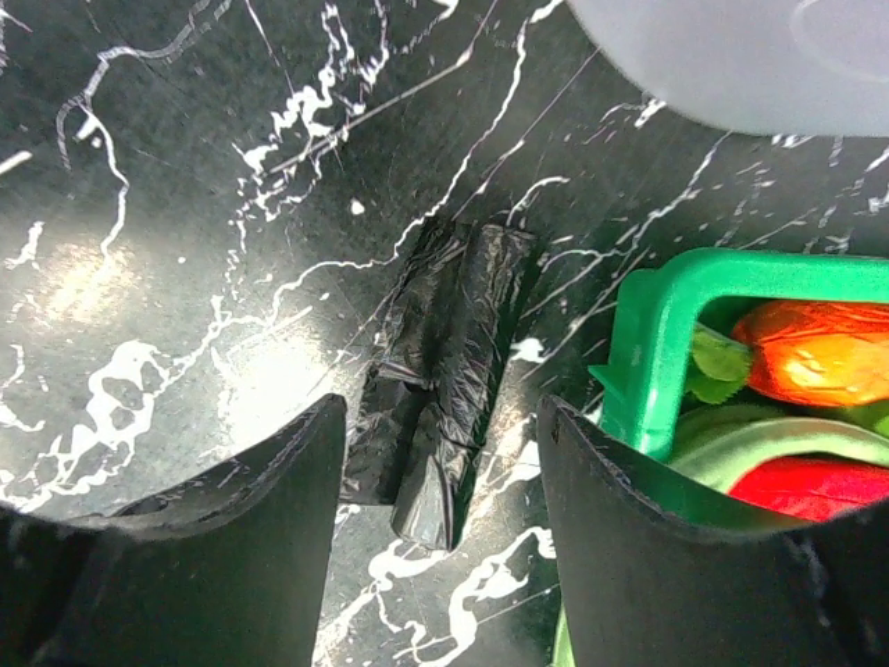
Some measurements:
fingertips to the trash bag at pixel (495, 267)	5.9 centimeters
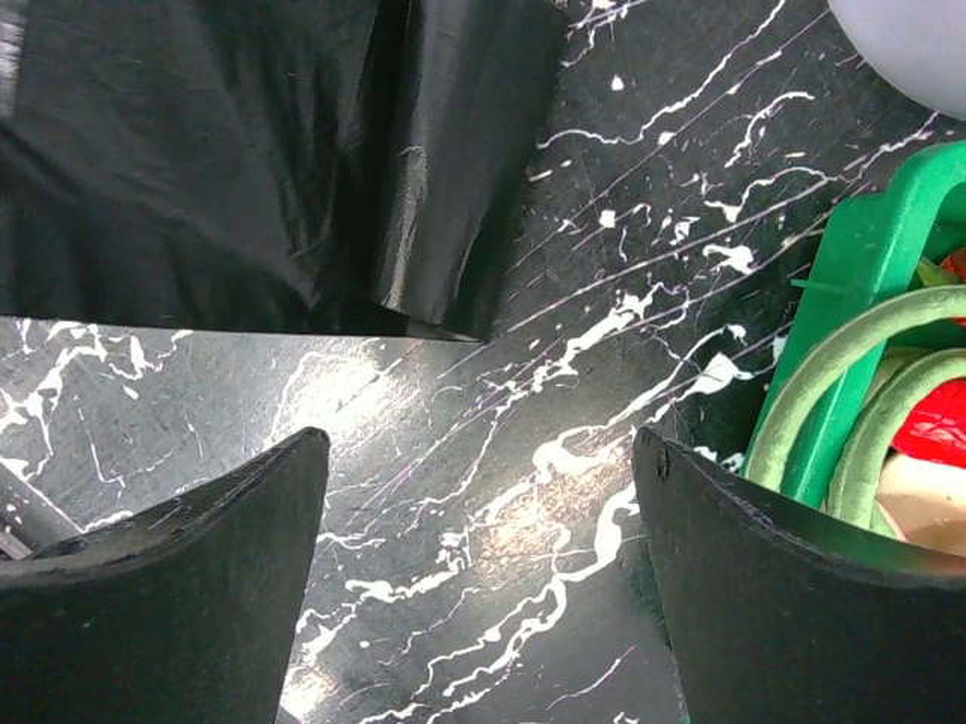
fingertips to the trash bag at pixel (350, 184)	11.4 centimeters
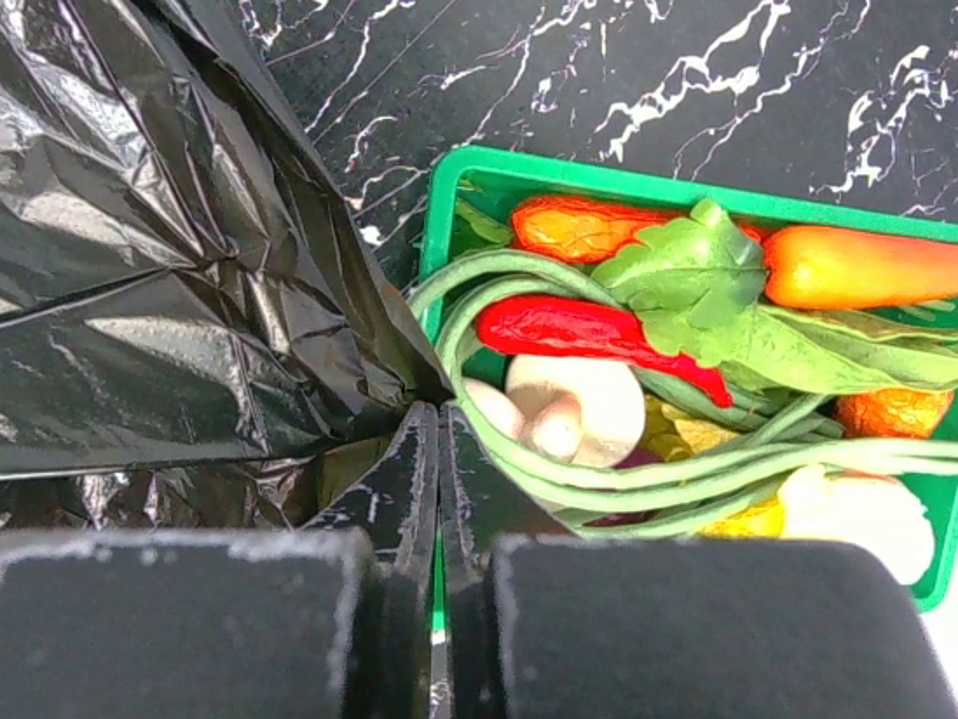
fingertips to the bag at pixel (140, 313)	13.5 centimeters
